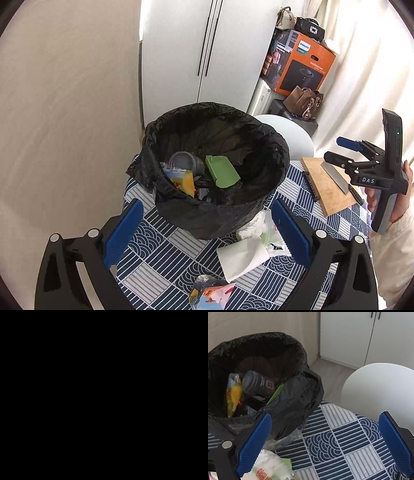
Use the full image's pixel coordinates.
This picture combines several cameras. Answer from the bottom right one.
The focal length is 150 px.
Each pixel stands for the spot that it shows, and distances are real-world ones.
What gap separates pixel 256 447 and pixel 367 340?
1309 millimetres

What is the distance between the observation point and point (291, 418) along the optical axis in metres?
0.21

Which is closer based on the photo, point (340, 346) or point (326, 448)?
point (326, 448)

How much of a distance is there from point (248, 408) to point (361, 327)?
113.8cm

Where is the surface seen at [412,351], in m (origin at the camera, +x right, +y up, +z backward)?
(0.860, 0.347, -1.001)

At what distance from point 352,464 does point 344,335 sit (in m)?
1.21

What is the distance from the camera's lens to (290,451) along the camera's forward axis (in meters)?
0.34

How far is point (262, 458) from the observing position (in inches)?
10.16

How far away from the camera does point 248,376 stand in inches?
13.98

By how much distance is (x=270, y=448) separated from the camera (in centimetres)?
28.9

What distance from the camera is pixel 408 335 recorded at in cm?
93.0

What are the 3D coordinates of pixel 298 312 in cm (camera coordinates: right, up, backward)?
(-10.1, 57.9, -93.3)

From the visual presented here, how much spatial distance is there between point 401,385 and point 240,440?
46.4cm

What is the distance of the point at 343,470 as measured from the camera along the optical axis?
11.92 inches

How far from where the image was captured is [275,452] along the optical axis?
0.34m

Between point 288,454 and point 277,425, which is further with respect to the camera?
point 288,454

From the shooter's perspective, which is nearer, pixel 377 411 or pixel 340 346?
pixel 377 411

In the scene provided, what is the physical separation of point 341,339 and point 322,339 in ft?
0.68

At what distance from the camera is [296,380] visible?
0.21 m

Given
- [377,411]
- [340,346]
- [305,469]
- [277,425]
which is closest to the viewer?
[277,425]

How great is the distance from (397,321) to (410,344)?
0.764 ft

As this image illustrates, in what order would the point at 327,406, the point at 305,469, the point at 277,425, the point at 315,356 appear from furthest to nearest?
the point at 315,356, the point at 327,406, the point at 305,469, the point at 277,425

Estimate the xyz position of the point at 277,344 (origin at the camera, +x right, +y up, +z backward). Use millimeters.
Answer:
(-82, 119, -331)
